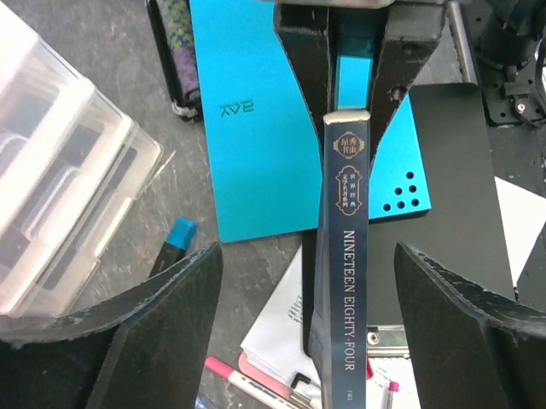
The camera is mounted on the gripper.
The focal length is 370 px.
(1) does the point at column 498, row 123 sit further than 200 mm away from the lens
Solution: Yep.
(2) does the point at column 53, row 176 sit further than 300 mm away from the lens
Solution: Yep.
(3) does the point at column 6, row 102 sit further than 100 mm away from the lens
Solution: Yep.
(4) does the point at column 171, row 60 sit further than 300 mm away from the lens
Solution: Yep.
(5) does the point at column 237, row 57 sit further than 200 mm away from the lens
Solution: Yep.
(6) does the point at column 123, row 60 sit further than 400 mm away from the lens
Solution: Yep.
